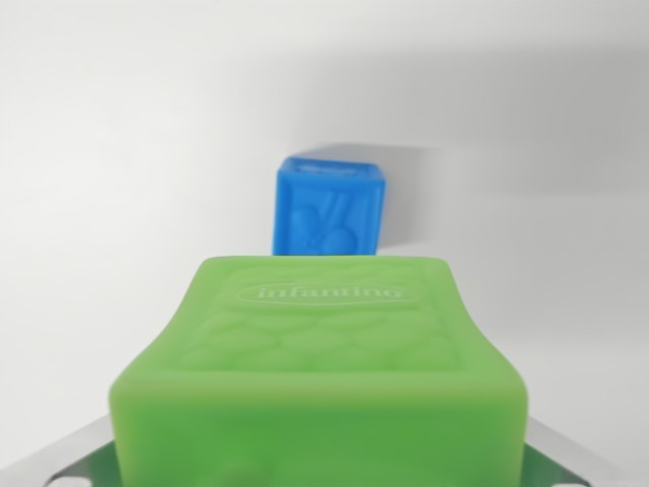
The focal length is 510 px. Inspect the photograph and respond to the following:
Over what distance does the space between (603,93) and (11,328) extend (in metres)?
0.38

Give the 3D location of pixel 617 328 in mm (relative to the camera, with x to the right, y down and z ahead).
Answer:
(178, 52, 324)

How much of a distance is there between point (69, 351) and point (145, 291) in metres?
0.07

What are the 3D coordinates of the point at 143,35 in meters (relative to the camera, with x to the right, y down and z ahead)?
(-0.101, -0.112, 0.277)

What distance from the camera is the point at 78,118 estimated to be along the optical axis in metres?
0.29

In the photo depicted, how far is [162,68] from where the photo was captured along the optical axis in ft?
0.92

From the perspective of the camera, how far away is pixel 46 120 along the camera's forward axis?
29.0cm

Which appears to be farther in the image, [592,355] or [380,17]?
[592,355]

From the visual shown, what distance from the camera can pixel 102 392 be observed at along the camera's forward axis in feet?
1.12

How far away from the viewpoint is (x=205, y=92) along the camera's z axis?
0.935 feet

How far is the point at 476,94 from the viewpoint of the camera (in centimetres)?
28.4

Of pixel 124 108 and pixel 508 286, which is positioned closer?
pixel 124 108

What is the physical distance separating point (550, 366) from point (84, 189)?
0.31 metres

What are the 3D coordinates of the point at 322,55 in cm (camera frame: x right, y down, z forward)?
(-0.5, -10.3, 27.9)

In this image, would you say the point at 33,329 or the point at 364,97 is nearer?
the point at 364,97

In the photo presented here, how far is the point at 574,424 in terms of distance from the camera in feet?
1.13

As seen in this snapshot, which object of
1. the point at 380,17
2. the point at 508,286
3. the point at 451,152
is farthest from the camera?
the point at 508,286

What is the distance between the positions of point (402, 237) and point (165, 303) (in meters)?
0.15

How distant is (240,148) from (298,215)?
66mm

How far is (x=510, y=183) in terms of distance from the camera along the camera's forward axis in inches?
11.75

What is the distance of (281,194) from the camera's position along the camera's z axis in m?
0.25

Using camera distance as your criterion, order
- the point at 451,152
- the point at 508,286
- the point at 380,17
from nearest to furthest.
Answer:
the point at 380,17
the point at 451,152
the point at 508,286

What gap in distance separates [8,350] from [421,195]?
27.9cm
